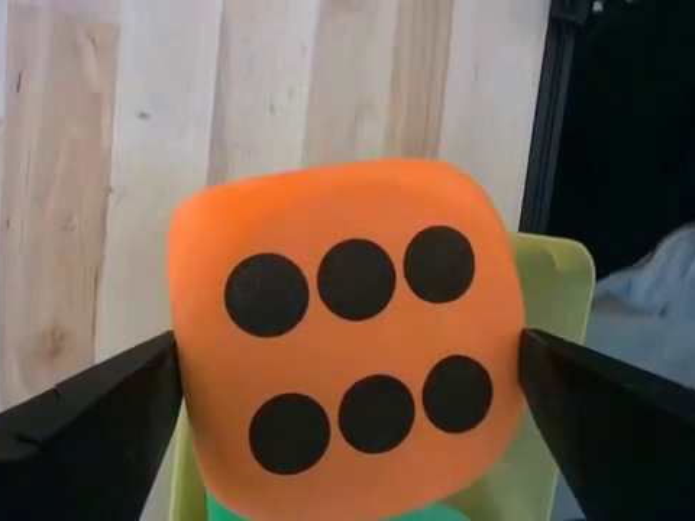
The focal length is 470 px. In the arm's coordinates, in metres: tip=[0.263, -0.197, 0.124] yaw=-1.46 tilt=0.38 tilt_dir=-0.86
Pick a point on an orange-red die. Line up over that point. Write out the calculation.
Orange-red die: at (345, 333)
Going straight down, the gripper lands at: (355, 346)
Gap right in the picture ≈ -0.007 m
Gap up in the picture ≈ 0.007 m
Picture right, in the arm's axes = (cos(yaw), sin(yaw)) = (cos(-1.46), sin(-1.46)) = (0.111, -0.994)
Picture up, in the arm's axes = (-sin(yaw), cos(yaw)) = (0.994, 0.111)
Move = gap right × picture right + gap up × picture up = -0.007 × (0.111, -0.994) + 0.007 × (0.994, 0.111) = (0.006, 0.008) m
New position = tip + move = (0.263, -0.197) + (0.006, 0.008) = (0.269, -0.189) m
Length of the move = √(0.006² + 0.008²) = 0.010 m
Already lined up (within 0.02 m)? 0.010 < 0.02, so yes
